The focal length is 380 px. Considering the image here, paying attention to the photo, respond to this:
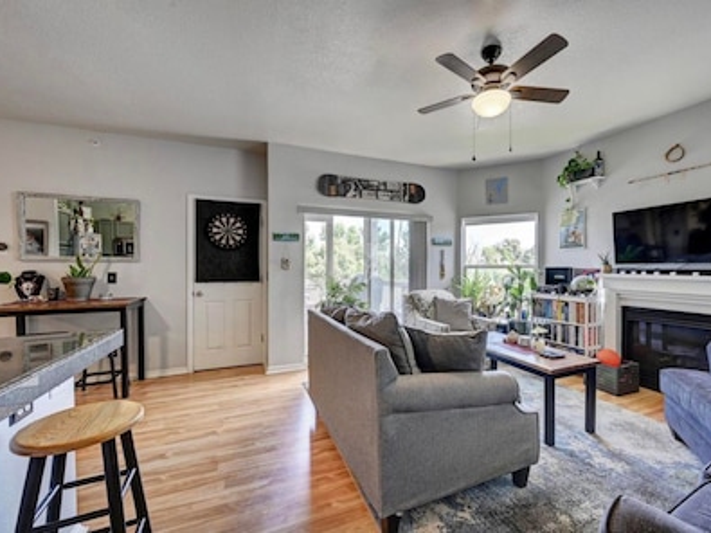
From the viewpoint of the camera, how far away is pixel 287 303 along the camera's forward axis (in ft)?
13.6

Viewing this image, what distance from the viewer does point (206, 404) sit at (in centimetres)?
320

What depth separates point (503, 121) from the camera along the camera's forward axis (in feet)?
10.9

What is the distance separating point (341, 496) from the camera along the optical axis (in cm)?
192

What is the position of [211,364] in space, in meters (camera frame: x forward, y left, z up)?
(4.20, 1.52, -1.05)

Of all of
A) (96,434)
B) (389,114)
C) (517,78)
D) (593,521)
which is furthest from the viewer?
(389,114)

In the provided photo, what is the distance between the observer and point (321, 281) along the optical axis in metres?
4.98

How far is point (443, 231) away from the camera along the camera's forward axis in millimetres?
4955

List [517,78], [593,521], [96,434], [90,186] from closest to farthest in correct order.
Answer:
[96,434] < [593,521] < [517,78] < [90,186]

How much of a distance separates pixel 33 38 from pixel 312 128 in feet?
6.26

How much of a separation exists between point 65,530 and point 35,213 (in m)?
3.12

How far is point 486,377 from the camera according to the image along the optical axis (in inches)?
71.4

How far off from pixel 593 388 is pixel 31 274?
15.1 ft

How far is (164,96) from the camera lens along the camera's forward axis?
2953 mm

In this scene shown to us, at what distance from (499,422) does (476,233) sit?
3.50 m

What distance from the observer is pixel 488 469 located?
179 cm

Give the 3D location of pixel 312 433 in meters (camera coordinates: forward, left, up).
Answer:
(2.63, 0.28, -1.13)

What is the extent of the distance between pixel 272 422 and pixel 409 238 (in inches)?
119

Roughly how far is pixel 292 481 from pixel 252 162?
129 inches

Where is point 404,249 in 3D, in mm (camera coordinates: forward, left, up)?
(5117, -674, 231)

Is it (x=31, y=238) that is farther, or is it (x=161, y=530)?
(x=31, y=238)

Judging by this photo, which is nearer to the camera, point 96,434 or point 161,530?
point 96,434
